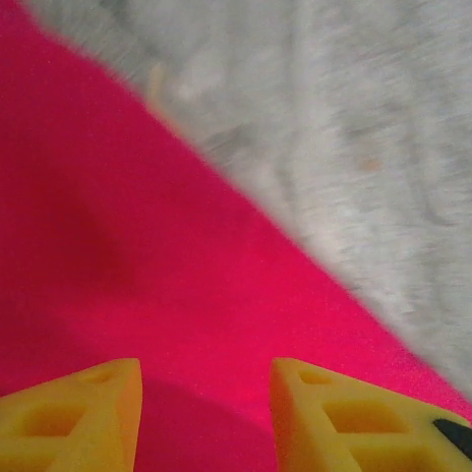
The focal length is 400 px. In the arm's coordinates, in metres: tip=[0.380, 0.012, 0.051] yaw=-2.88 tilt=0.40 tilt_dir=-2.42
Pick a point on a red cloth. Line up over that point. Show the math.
Red cloth: at (53, 239)
Going straight down, the gripper lands at: (163, 312)
Gap right in the picture ≈ -0.031 m
Gap up in the picture ≈ 0.027 m
Picture right, in the arm's axes = (cos(yaw), sin(yaw)) = (cos(-2.88), sin(-2.88)) = (-0.966, -0.259)
Picture up, in the arm's axes = (-sin(yaw), cos(yaw)) = (0.259, -0.966)
Move = gap right · picture right + gap up · picture up = -0.031 · (-0.966, -0.259) + 0.027 · (0.259, -0.966) = (0.037, -0.018) m
Goal = tip + move = (0.380, 0.012) + (0.037, -0.018) = (0.417, -0.006) m
Distance to move = √(0.037² + (-0.018)²) = 0.041 m
Lined up before the move (within 0.02 m)? 0.041 ≥ 0.02, so no
